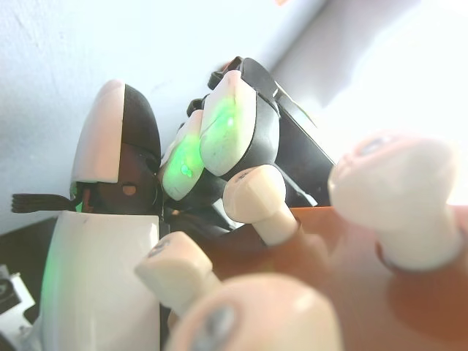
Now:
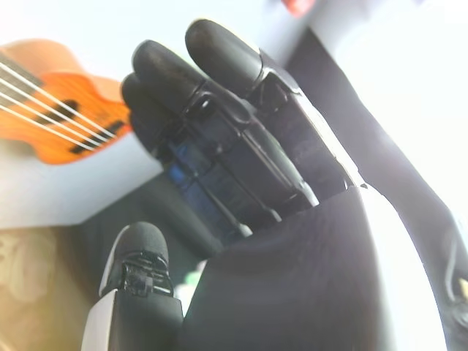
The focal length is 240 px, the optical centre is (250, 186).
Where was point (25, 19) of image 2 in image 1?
out of view
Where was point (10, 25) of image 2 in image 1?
out of view
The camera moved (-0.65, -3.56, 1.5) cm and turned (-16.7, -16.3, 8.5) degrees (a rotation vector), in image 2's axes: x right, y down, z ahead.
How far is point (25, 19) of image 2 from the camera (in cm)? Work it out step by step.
Same point in image 1: out of view, so can't triangulate
Estimated depth ≈ 15.1 cm
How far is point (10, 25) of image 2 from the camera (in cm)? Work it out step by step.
Same point in image 1: out of view, so can't triangulate
Estimated depth ≈ 14.7 cm
